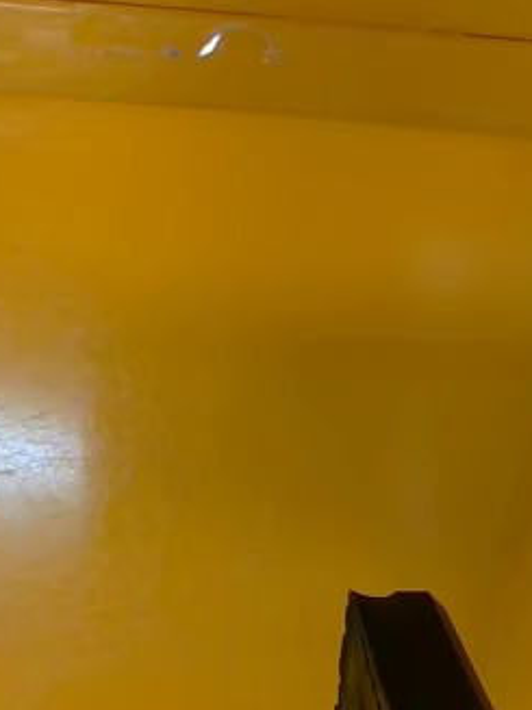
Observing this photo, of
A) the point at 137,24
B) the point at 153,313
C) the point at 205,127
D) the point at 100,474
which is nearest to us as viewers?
the point at 137,24

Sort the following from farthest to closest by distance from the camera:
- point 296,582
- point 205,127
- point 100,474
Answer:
point 296,582
point 100,474
point 205,127

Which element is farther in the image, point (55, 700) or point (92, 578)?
point (55, 700)

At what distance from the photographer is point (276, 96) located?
129mm

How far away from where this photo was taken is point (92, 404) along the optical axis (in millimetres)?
229

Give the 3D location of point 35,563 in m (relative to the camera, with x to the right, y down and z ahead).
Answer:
(-0.068, 0.061, 0.255)

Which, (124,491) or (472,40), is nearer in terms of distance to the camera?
(472,40)

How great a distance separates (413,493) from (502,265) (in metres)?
0.073

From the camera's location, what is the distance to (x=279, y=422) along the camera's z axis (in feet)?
0.782

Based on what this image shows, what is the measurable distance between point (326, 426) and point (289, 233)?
2.31 inches

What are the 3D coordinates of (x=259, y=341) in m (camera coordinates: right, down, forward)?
(-0.002, -0.004, 0.225)

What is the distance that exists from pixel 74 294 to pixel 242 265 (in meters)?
0.042

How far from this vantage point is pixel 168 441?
0.779 feet

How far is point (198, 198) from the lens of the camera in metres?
0.202

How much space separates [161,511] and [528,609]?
119 mm

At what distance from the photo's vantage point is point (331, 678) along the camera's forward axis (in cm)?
29.2

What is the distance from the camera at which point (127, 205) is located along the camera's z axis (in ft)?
0.657

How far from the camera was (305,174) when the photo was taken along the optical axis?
0.663 feet

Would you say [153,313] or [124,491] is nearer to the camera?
[153,313]

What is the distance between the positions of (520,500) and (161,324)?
4.62 inches

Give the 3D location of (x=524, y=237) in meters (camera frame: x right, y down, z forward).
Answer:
(0.063, -0.030, 0.218)

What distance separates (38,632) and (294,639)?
3.10 inches

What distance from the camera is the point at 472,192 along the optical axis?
210 millimetres
